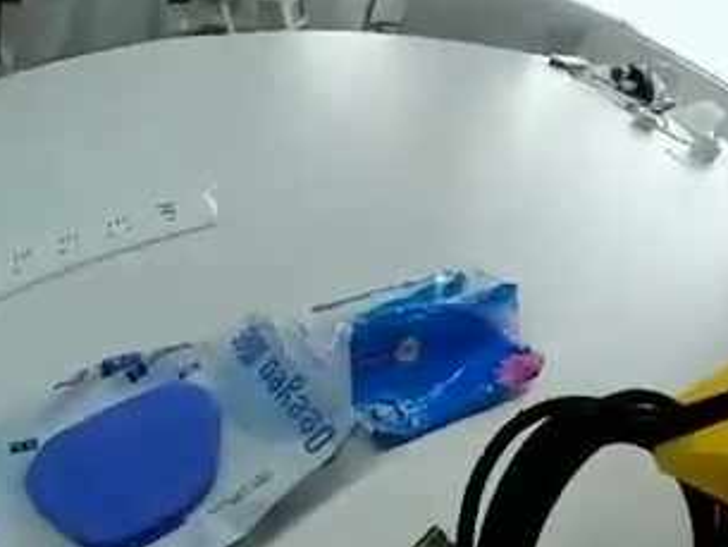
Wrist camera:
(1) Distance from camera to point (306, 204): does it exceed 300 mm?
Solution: Yep
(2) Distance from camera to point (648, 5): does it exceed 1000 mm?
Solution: Yep
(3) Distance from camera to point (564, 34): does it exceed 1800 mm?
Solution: Yep
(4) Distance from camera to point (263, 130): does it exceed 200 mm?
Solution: Yep
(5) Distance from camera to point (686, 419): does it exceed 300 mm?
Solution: Nope
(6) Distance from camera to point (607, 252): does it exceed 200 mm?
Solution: Yep
